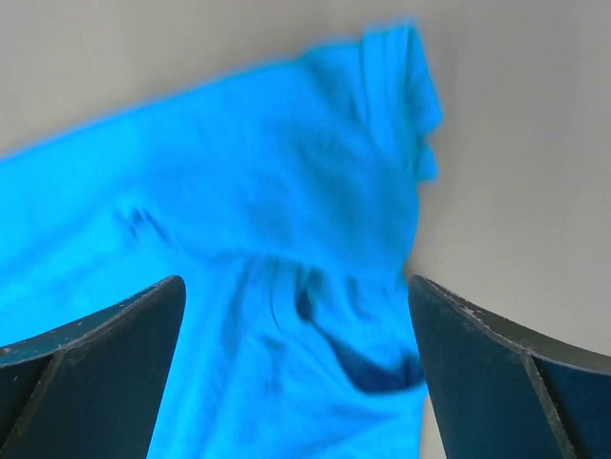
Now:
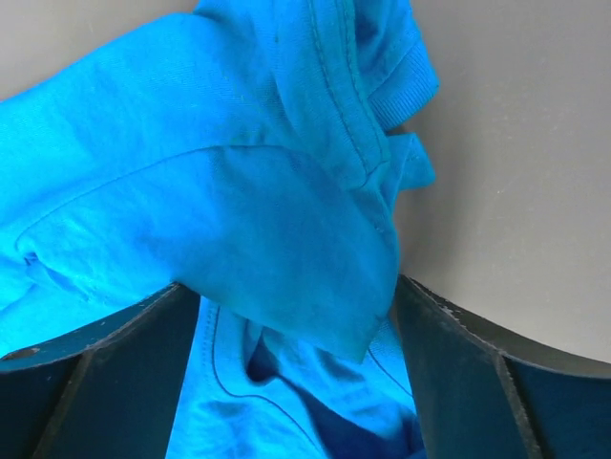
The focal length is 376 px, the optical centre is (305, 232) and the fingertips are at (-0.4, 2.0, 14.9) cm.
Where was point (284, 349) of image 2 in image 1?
[322, 296]
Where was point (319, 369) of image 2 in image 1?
[347, 312]
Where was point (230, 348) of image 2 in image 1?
[287, 291]
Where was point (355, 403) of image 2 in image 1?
[371, 340]
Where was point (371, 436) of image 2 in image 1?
[379, 369]
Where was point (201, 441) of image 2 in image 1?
[250, 367]
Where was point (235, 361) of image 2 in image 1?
[288, 301]
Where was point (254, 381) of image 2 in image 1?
[301, 317]
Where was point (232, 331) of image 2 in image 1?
[289, 278]
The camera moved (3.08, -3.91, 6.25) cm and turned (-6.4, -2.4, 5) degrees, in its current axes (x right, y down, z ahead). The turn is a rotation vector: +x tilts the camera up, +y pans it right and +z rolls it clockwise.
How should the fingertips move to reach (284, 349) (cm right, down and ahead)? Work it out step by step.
In image 1: (322, 296)
Lens distortion: small
Without the rotation = (322, 296) rotated by (6.4, 2.4, -5) degrees = (341, 251)
Shift in y = 251 - 349 = -98 px
Pixels from centre = 251 - 232 = 19 px
Depth = (focal length * move down - pixels from centre * move ahead) / shift = (376 * (-3.91) - 19 * 6.25) / (-98) = (-1470.16 - 118.75) / (-98) = -1588.91 / (-98) = 16.2 cm
Right of the camera = (x - centre x) * depth / focal length = (284 - 305) * 16.2 / 376 = -0.9 cm
Down from the camera = (y - centre y) * depth / focal length = (349 - 232) * 16.2 / 376 = 5.0 cm
From the fingertips = (right, down, depth) - fingertips = (-0.9, 5.0, 16.2) - (-0.4, 2.0, 14.9) = (-0.5, 3.0, 1.3) cm
Between the fingers? no
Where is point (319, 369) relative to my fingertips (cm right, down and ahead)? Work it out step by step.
In image 1: (347, 312)
Lens distortion: small
Without the rotation = (347, 312) rotated by (6.4, 2.4, -5) degrees = (367, 265)
Shift in y = 265 - 369 = -104 px
Pixels from centre = 265 - 232 = 33 px
Depth = (focal length * move down - pixels from centre * move ahead) / shift = (376 * (-3.91) - 33 * 6.25) / (-104) = (-1470.16 - 206.25) / (-104) = -1676.41 / (-104) = 16.1 cm
Right of the camera = (x - centre x) * depth / focal length = (319 - 305) * 16.1 / 376 = 0.6 cm
Down from the camera = (y - centre y) * depth / focal length = (369 - 232) * 16.1 / 376 = 5.9 cm
From the fingertips = (right, down, depth) - fingertips = (0.6, 5.9, 16.1) - (-0.4, 2.0, 14.9) = (1.0, 3.9, 1.2) cm
Between the fingers? no
